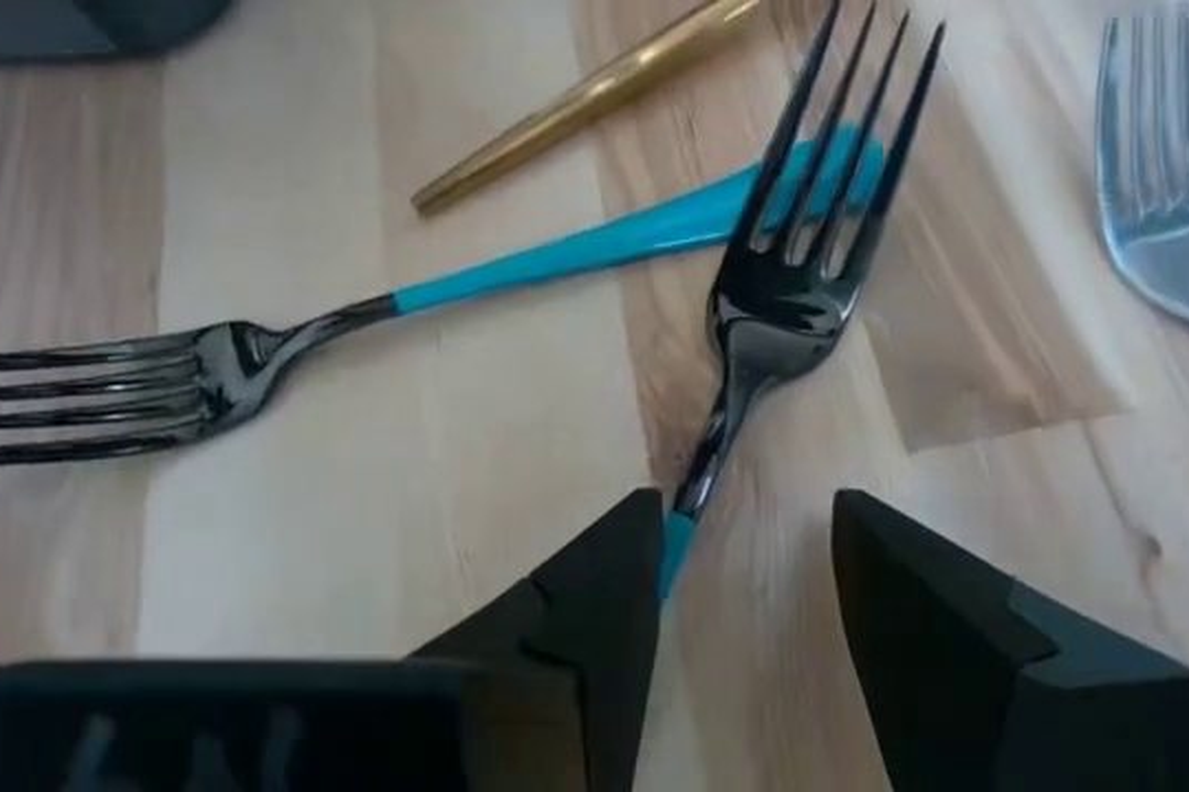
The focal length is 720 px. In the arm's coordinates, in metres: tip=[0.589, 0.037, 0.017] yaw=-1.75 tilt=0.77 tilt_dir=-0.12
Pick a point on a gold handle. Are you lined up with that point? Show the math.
Gold handle: pixel (584, 100)
Spot straight below the gripper: (748, 534)
Error right in the picture: about -0.031 m
Error up in the picture: about 0.089 m
Picture right, in the arm's axes = (cos(yaw), sin(yaw)) = (cos(-1.75), sin(-1.75)) = (-0.178, -0.984)
Picture up, in the arm's axes = (-sin(yaw), cos(yaw)) = (0.984, -0.178)
Move = error right * picture right + error up * picture up = -0.031 * (-0.178, -0.984) + 0.089 * (0.984, -0.178) = (0.093, 0.015) m
New position = tip + move = (0.589, 0.037) + (0.093, 0.015) = (0.682, 0.052) m
Length of the move = sqrt(0.093^2 + 0.015^2) = 0.094 m
Lined up (within 0.02 m)? 0.094 >= 0.02, so no
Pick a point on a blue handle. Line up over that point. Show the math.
Blue handle: pixel (793, 262)
Spot straight below the gripper: (748, 534)
Error right in the picture: about 0.010 m
Error up in the picture: about 0.048 m
Picture right, in the arm's axes = (cos(yaw), sin(yaw)) = (cos(-1.75), sin(-1.75)) = (-0.178, -0.984)
Picture up, in the arm's axes = (-sin(yaw), cos(yaw)) = (0.984, -0.178)
Move = error right * picture right + error up * picture up = 0.010 * (-0.178, -0.984) + 0.048 * (0.984, -0.178) = (0.045, -0.018) m
New position = tip + move = (0.589, 0.037) + (0.045, -0.018) = (0.634, 0.019) m
Length of the move = sqrt(0.045^2 + (-0.018)^2) = 0.048 m
Lined up already (within 0.02 m)? 0.048 >= 0.02, so no
